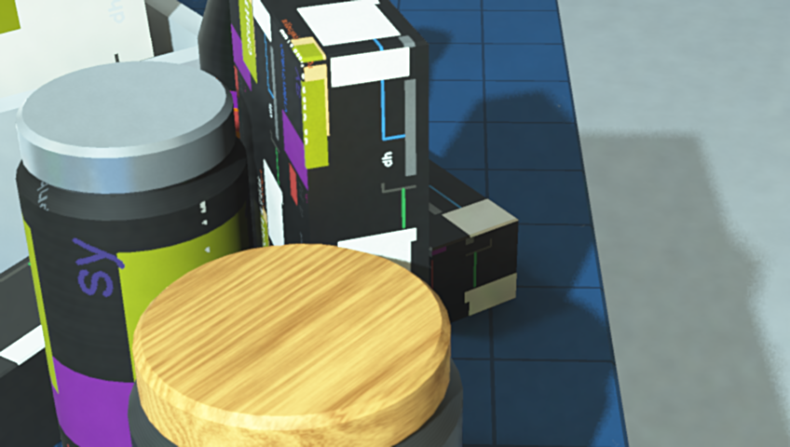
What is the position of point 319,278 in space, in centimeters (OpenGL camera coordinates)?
(-1.8, -1.3, -32.2)

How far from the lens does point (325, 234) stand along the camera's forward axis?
1.154 feet

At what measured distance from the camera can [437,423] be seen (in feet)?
0.99

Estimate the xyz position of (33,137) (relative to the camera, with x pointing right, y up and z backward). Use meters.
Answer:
(-0.100, 0.024, -0.375)

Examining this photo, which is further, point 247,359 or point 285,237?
point 285,237

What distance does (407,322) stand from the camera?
0.31m

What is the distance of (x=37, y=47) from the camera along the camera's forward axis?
58.4 centimetres

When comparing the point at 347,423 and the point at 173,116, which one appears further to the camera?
the point at 173,116

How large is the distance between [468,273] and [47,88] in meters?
0.20

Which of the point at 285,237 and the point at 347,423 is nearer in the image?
the point at 347,423

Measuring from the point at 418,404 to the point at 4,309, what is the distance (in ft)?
0.79

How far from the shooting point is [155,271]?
15.10 inches

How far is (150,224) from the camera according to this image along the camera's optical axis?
1.233ft

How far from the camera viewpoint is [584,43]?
2.54 meters

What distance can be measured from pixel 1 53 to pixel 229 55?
115 millimetres

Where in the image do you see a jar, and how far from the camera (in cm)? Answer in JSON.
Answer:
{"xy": [121, 218], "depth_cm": 37.3}

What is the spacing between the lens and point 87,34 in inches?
23.44

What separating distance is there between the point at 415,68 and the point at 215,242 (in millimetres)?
90
